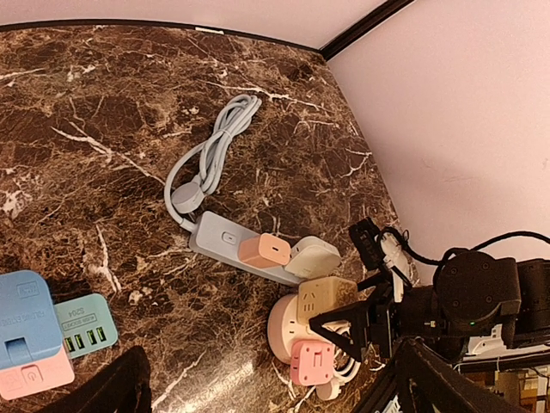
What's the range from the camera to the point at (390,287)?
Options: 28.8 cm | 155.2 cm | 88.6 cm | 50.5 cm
28.8 cm
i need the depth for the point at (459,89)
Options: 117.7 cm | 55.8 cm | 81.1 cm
55.8 cm
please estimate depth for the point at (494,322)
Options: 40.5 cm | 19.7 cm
19.7 cm
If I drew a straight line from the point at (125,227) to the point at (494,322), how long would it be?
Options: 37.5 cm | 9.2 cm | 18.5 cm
37.5 cm
